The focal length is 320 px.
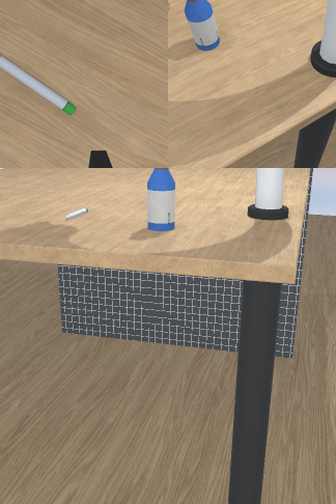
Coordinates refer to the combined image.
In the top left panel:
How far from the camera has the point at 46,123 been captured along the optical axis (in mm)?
300

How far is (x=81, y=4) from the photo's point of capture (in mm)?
317

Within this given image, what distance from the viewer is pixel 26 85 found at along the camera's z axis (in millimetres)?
294

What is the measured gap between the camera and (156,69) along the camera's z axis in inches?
12.74

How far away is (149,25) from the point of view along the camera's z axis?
12.86 inches

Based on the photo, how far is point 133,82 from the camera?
31.9 cm

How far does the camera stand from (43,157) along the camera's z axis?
0.30 metres

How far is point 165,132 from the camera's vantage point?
32.0cm
